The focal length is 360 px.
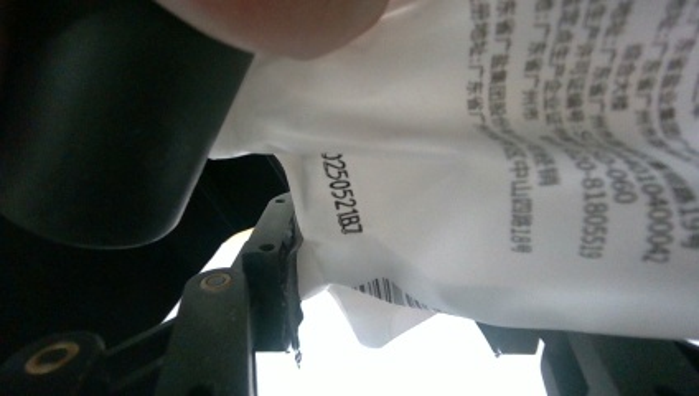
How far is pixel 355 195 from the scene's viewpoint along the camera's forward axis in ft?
0.23

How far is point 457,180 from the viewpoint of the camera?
0.199 ft

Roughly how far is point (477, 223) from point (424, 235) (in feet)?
0.03

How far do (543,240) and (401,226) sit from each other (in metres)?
0.02

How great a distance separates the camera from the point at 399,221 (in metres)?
0.07

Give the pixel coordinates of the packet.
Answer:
(495, 165)

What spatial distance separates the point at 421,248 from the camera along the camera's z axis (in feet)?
0.22

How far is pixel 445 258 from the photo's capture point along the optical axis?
2.58 inches

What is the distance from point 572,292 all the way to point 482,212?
0.02m

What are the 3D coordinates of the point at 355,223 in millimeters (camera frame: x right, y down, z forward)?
(1, 5, 74)

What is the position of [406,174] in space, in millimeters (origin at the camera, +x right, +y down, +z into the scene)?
(10, -4, 65)

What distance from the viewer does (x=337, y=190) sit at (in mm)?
72

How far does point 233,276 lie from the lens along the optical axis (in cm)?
7.9

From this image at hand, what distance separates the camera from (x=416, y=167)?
6.4cm

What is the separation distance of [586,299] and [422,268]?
0.087 ft
